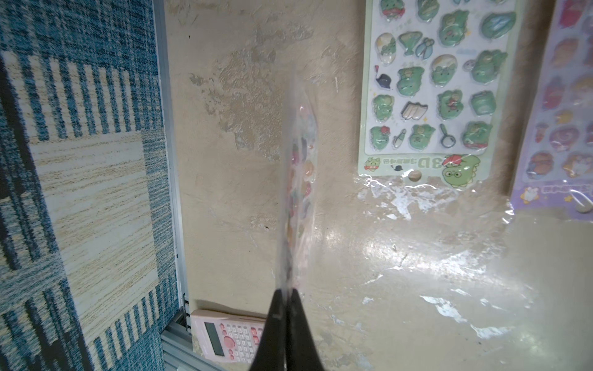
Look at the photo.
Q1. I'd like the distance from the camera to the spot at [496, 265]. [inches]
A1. 7.1 inches.

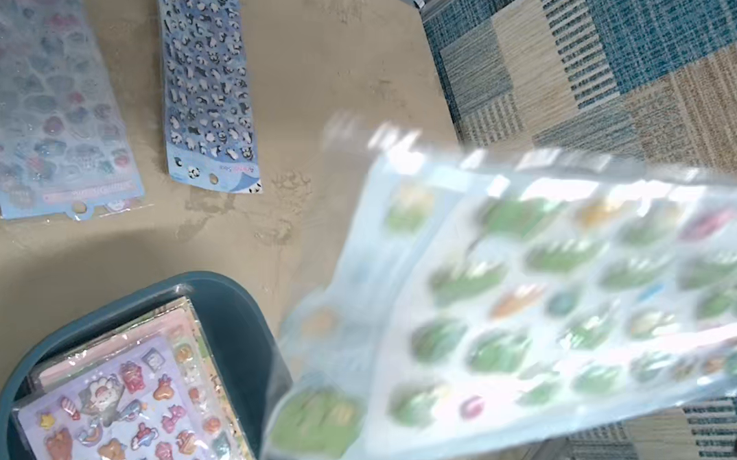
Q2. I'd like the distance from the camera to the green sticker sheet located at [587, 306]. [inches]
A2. 5.3 inches.

